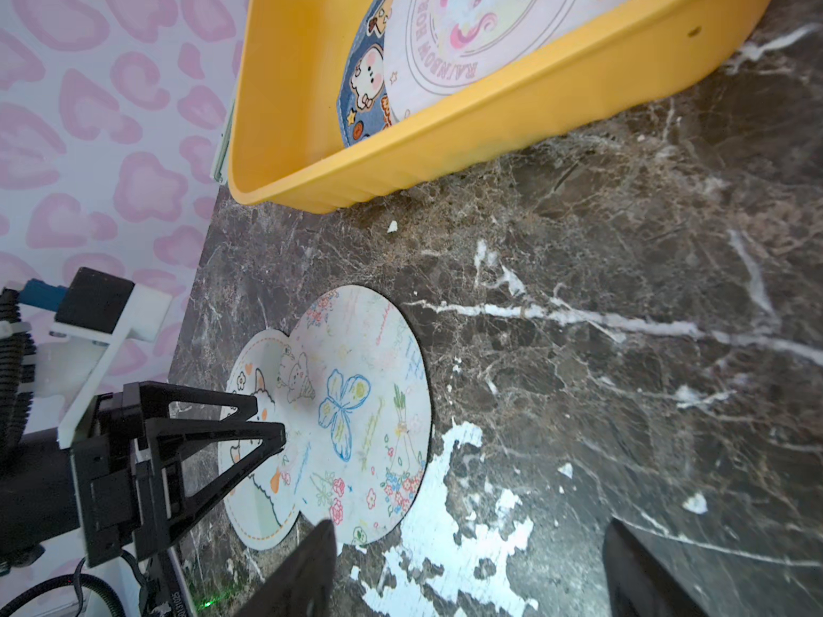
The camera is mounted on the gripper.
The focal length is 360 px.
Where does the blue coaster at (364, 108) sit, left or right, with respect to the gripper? left
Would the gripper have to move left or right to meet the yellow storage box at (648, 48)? right
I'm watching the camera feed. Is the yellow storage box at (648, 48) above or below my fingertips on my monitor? above
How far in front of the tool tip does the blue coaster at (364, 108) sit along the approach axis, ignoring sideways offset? 26.1 cm
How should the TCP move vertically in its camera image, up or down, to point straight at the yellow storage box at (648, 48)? up
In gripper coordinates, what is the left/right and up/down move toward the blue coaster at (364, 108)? left 8.4 cm, then up 8.6 cm
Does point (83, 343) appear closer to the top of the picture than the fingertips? yes
